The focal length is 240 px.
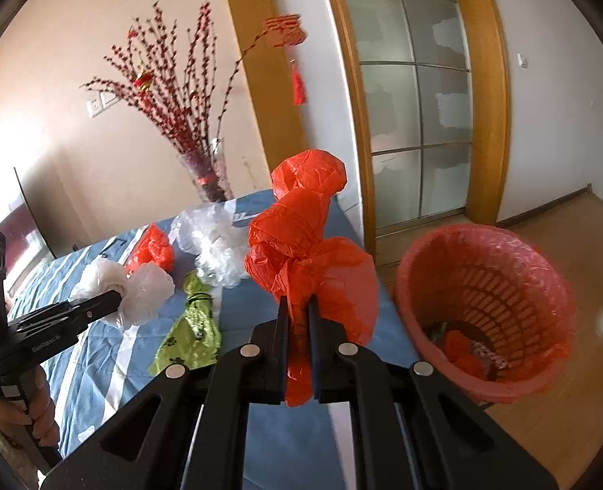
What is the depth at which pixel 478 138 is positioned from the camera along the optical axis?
3.713ft

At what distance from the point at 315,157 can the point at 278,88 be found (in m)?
0.75

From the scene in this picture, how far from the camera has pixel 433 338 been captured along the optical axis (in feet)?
1.29

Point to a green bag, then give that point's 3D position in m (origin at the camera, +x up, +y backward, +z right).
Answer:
(192, 324), at (-0.093, -0.253, -0.126)

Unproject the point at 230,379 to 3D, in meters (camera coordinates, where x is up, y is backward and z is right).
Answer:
(-0.040, -0.062, -0.021)

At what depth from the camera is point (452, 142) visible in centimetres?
121.6

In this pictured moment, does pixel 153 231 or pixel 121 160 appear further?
pixel 121 160

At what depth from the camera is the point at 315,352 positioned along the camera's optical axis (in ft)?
0.26

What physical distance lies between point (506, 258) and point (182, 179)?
40.54 inches

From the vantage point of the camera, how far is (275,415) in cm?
16.9

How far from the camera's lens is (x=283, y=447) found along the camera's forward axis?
14.4cm

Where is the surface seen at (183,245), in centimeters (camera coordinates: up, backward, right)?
(-0.1, -29.1, -15.3)

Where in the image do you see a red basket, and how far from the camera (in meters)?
(488, 301), 0.351 meters

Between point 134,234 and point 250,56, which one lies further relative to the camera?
point 250,56

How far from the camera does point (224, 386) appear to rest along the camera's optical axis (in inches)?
2.32

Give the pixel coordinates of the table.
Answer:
(102, 364)

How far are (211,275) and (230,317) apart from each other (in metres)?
0.06

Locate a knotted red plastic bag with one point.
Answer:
[303,238]

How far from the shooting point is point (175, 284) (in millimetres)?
335

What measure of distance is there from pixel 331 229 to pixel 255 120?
0.62 meters
